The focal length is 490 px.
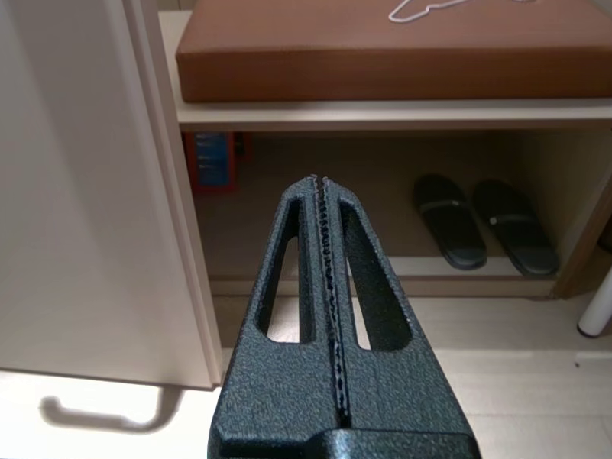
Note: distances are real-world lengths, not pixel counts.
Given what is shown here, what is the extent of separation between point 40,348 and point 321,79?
0.659m

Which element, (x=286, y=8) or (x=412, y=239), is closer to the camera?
(x=286, y=8)

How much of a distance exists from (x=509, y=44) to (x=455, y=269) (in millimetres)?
445

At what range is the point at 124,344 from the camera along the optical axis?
0.791 meters

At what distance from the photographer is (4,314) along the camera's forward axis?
759mm

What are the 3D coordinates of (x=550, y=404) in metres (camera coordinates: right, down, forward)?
(0.418, 0.301, 0.874)

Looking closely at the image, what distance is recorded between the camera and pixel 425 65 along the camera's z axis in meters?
0.743

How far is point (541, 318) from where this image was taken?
0.998 metres

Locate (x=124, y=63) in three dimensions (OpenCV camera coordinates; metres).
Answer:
(-0.178, -0.162, 0.461)

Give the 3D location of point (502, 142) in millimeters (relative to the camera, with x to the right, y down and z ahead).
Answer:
(474, -212, 1225)

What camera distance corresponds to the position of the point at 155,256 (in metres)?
0.645

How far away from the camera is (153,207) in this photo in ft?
1.921

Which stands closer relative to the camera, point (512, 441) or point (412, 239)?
point (512, 441)

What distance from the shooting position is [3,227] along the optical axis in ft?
2.052

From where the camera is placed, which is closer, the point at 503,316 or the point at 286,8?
the point at 286,8

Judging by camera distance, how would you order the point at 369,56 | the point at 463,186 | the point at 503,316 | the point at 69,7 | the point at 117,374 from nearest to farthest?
the point at 69,7 → the point at 369,56 → the point at 117,374 → the point at 503,316 → the point at 463,186

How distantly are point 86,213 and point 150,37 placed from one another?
0.814 feet

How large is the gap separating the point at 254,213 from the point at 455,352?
1.688 feet

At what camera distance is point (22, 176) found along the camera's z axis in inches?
22.24

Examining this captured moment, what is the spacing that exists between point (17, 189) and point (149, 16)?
0.932 ft

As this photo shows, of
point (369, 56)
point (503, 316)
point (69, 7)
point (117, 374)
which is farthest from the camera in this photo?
point (503, 316)

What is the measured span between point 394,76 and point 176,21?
54.3 centimetres

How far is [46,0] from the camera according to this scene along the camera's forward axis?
0.423 m
